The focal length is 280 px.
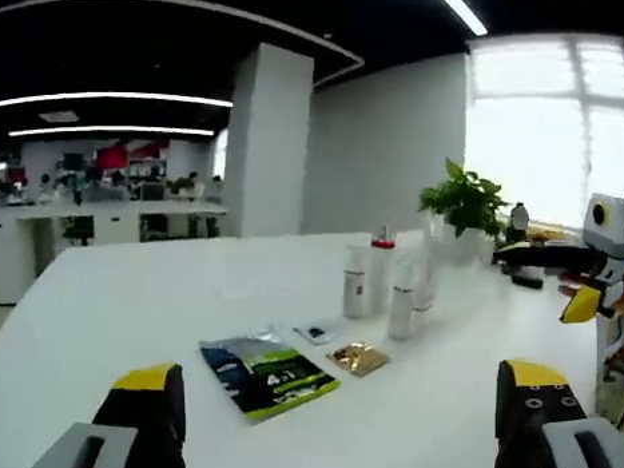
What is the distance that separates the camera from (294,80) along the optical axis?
2774 millimetres

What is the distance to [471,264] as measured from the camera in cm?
90.5

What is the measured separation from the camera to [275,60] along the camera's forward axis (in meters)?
2.61

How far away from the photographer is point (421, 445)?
7.34 inches

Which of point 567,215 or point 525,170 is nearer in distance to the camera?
point 567,215

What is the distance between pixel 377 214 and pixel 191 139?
397.2 cm

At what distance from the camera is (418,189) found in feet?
8.27

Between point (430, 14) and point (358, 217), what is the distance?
2.31 meters

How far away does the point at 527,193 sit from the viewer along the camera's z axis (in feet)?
5.71

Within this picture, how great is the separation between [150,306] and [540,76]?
2805mm

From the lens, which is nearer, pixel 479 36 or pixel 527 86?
pixel 527 86

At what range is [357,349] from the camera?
359 millimetres

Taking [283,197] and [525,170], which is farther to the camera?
[283,197]

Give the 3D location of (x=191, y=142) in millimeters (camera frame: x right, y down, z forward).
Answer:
(-2349, -1755, 4913)

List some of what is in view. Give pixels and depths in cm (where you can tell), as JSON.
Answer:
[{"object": "square white pillar", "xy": [269, 141], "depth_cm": 272.7}, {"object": "long white counter", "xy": [135, 301], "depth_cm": 41.8}, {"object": "pillar stand distant white desks", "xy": [3, 241]}, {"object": "potted plant", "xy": [462, 201], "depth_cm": 91.5}, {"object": "white table", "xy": [94, 328]}, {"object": "upright bottles", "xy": [386, 286]}]

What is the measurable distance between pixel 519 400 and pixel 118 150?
499.2 centimetres

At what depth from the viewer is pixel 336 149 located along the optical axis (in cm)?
338.3

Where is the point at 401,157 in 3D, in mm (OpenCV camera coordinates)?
(889, -775, 2659)
